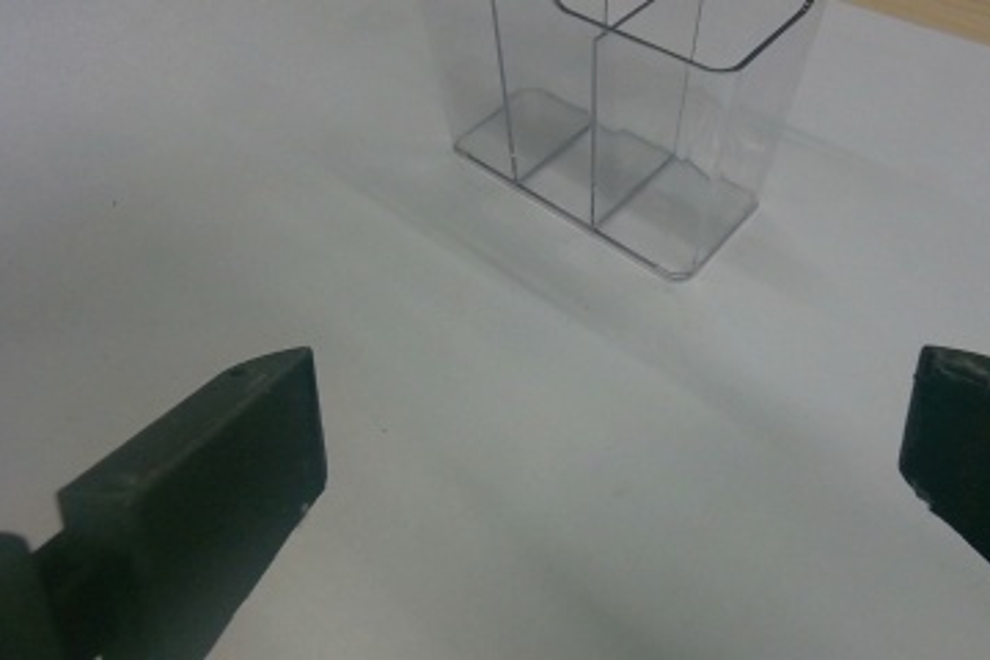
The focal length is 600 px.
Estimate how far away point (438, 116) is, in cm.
28.2
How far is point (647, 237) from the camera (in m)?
0.215
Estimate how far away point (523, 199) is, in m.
0.248
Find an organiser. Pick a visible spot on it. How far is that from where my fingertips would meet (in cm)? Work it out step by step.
Where the fingertips would meet: at (601, 363), depth ≈ 11.2 cm
Organiser: at (617, 97), depth ≈ 17.7 cm
Forward = object depth - fingertip depth = 17.7 - 11.2 = 6.5 cm
Right of the fingertips ≈ 1.0 cm
Down from the fingertips ≈ -7.5 cm
Total distance = √(forward² + right² + down²) = √(6.5² + 1.0² + (-7.5)²) = 10.0 cm
